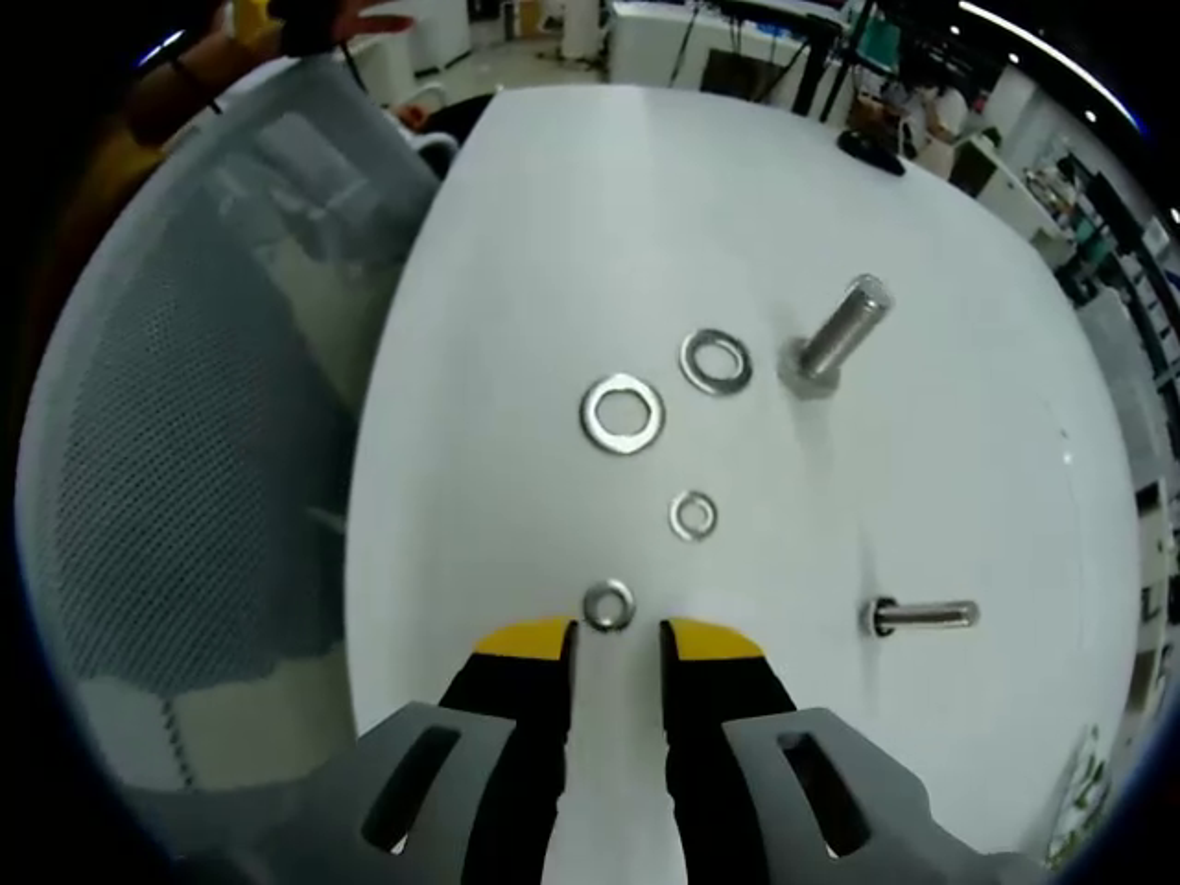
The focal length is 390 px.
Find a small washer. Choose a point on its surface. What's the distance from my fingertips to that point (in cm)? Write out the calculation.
Where the fingertips would meet: pixel (617, 628), depth ≈ 12.5 cm
Small washer: pixel (609, 605), depth ≈ 13.4 cm
Ahead = object depth − fingertip depth = 13.4 − 12.5 = 0.9 cm
Right of the fingertips ≈ -0.3 cm
Down from the fingertips ≈ -0.5 cm
Total distance = √(ahead² + right² + down²) = √(0.9² + (-0.3)² + (-0.5)²) = 1.1 cm
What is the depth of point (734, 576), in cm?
13.9
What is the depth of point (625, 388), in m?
0.165
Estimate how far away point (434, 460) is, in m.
0.151
